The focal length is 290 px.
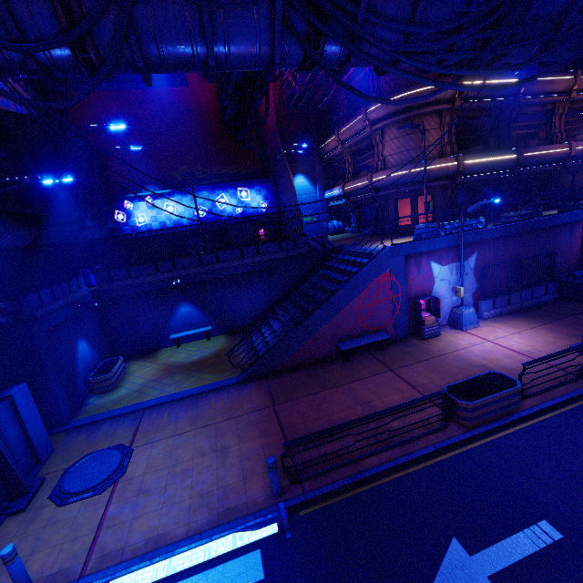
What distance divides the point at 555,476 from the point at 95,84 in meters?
13.0

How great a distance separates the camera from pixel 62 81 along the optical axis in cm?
687

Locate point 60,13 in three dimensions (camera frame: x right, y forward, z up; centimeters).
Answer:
(-428, 541, 516)

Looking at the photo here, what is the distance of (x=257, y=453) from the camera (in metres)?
8.73

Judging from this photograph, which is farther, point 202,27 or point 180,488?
point 180,488

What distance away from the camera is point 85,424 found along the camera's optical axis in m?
11.4

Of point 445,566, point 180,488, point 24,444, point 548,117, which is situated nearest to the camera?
point 445,566

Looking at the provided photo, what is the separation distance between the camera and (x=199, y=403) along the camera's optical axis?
1176 centimetres

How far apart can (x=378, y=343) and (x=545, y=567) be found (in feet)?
29.6

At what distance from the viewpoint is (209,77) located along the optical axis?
712cm

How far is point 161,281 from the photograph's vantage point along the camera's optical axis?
56.0 feet

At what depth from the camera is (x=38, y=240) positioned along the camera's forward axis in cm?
1486

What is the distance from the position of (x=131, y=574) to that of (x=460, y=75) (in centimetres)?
1409

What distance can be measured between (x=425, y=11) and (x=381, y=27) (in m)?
1.24

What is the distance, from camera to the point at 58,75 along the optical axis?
639 centimetres

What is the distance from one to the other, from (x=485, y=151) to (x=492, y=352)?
16459 mm

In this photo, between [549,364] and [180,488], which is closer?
[180,488]

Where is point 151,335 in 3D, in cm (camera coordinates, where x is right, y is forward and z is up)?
(-843, 1758, -266)

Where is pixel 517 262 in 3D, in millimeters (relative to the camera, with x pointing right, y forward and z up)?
(11946, 15383, 1514)

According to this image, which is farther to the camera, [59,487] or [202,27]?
[59,487]

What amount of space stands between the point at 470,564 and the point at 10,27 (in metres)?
13.1

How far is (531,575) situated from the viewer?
5234mm

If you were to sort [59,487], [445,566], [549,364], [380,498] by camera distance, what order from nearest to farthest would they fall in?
[445,566] → [380,498] → [59,487] → [549,364]
